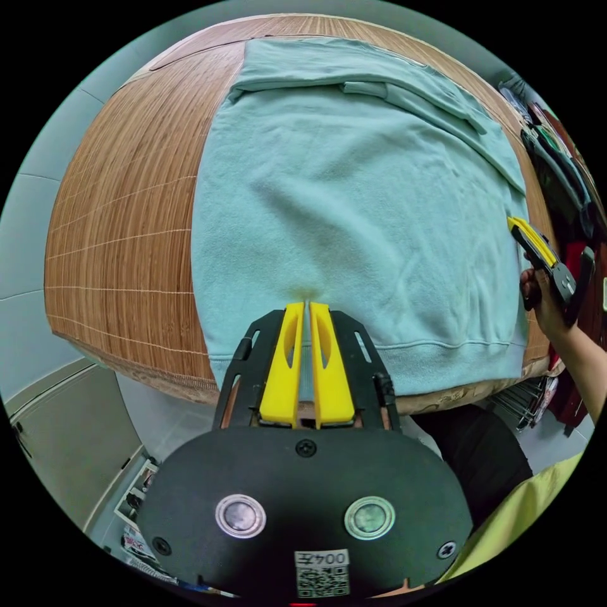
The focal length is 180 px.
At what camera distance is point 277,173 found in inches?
5.46

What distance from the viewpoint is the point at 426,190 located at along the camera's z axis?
0.471 ft

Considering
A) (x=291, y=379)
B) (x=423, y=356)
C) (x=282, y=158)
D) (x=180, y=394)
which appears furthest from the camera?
(x=180, y=394)

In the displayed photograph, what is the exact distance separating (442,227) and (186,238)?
27.4 cm

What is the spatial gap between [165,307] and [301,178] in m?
0.192

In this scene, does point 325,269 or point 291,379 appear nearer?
point 291,379

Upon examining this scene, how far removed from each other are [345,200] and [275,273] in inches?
3.66

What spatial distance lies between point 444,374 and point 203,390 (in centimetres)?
29.1

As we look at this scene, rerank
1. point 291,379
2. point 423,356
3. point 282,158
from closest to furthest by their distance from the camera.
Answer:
point 291,379, point 282,158, point 423,356

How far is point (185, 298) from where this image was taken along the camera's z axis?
6.30 inches

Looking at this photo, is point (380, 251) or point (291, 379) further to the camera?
point (380, 251)

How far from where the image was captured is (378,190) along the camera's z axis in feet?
0.472

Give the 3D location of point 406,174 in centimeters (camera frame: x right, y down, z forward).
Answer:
(10.9, -14.4, 14.1)

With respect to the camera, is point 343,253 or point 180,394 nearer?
point 343,253

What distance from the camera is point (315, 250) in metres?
0.149

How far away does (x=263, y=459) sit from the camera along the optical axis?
4.2cm

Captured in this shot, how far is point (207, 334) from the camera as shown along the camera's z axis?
5.95 inches

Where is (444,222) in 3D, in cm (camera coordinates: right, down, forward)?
(15.4, -9.6, 14.8)

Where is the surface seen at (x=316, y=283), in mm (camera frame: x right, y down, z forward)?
(9, -22, 152)

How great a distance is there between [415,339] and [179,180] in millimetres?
307

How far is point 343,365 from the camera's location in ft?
0.262

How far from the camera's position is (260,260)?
0.484 ft

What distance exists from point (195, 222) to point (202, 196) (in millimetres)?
28
